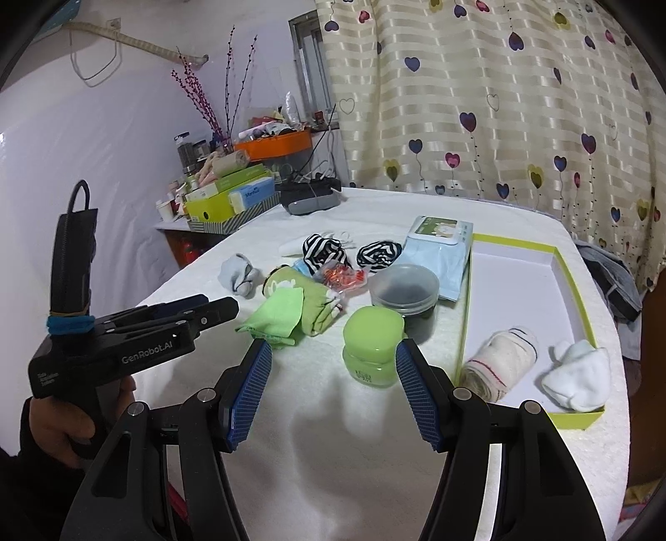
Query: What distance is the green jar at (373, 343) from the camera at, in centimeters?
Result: 19.0
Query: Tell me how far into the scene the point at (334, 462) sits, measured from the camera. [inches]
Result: 6.4
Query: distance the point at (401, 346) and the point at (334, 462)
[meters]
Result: 0.128
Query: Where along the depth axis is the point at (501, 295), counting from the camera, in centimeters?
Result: 27.2
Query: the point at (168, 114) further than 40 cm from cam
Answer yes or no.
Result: Yes.
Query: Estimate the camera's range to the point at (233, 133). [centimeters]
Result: 94.1
